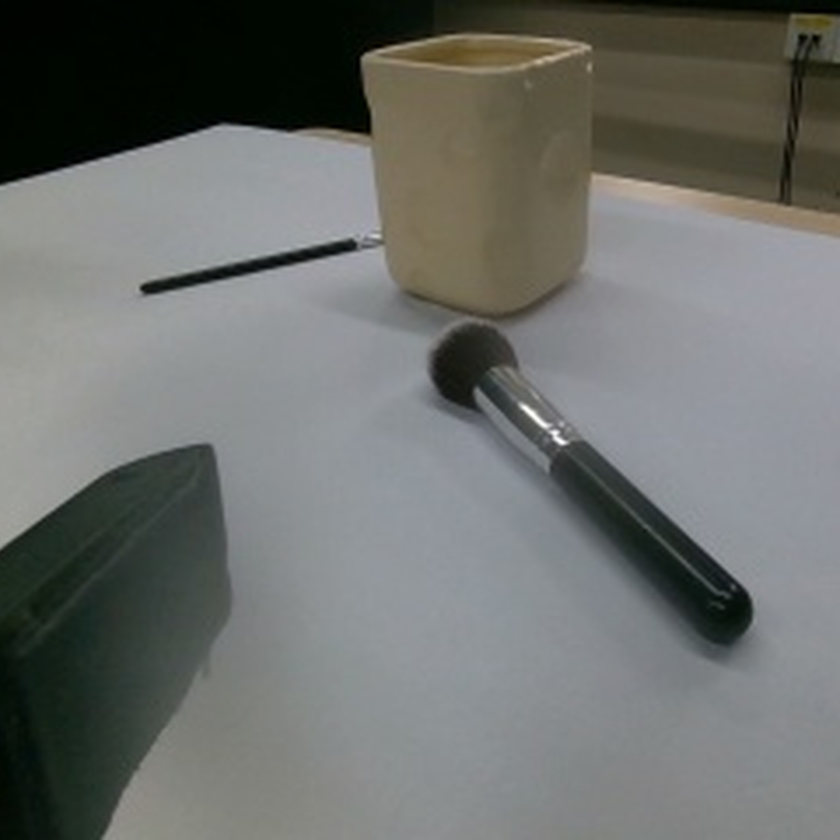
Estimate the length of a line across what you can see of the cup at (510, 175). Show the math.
Real span ≈ 9.7 cm
Edges: (376, 175), (589, 175)
Apparent span = 589 - 376 = 213 px
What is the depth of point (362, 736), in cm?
18.0
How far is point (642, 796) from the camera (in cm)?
16.6
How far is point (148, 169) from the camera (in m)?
0.572
